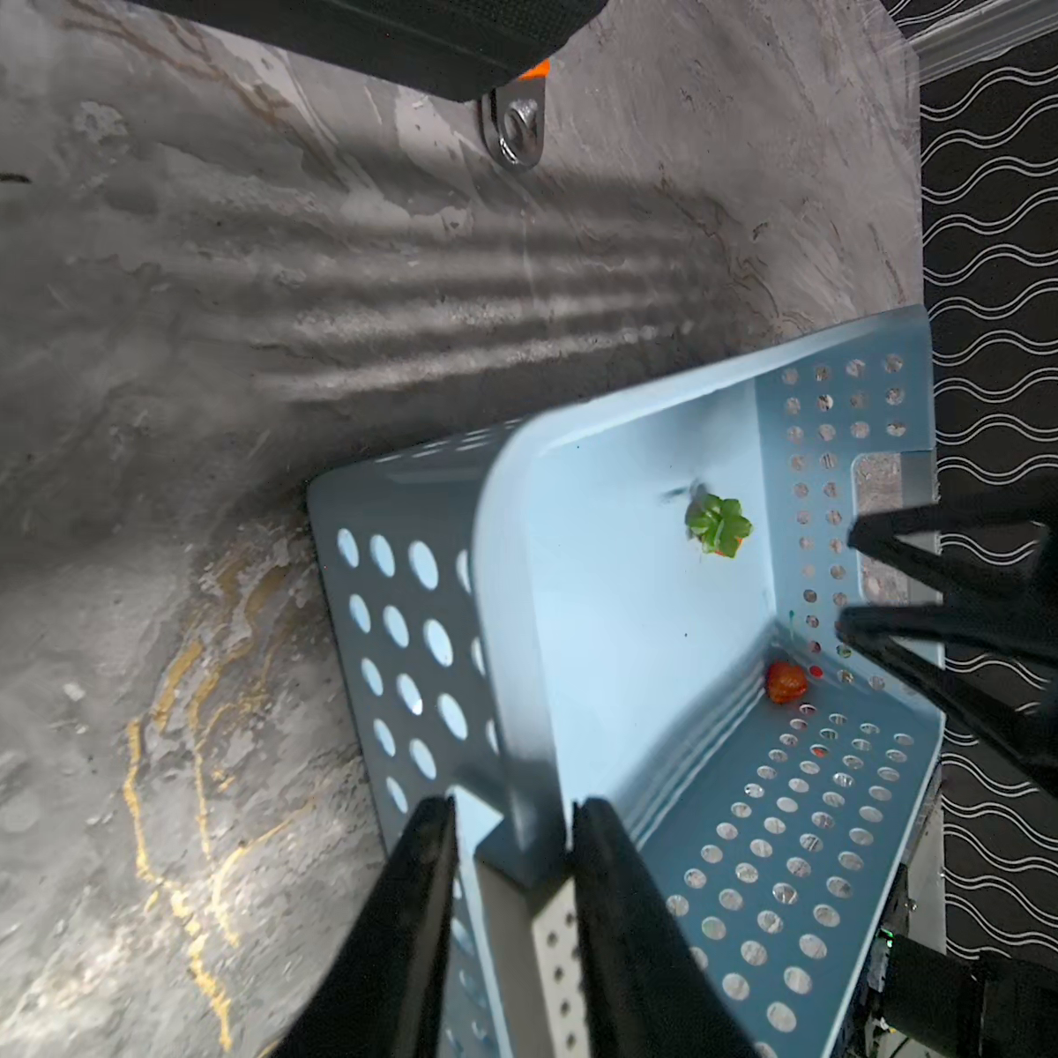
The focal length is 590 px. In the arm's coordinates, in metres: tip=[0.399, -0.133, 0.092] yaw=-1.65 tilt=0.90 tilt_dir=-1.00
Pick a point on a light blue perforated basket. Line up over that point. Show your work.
Light blue perforated basket: at (606, 651)
Where the gripper would land: (513, 838)
Offset right in the image ≈ 0.124 m
Offset up in the image ≈ 0.001 m
Image right, in the arm's axes = (cos(yaw), sin(yaw)) = (cos(-1.65), sin(-1.65)) = (-0.079, -0.997)
Image up, in the arm's axes = (-sin(yaw), cos(yaw)) = (0.997, -0.079)
Move = offset right × image right + offset up × image up = 0.124 × (-0.079, -0.997) + 0.001 × (0.997, -0.079) = (-0.009, -0.124) m
Target = tip + move = (0.399, -0.133) + (-0.009, -0.124) = (0.390, -0.257) m
Length of the move = √((-0.009)² + (-0.124)²) = 0.124 m
Lined up already (within 0.02 m)? 0.124 ≥ 0.02, so no
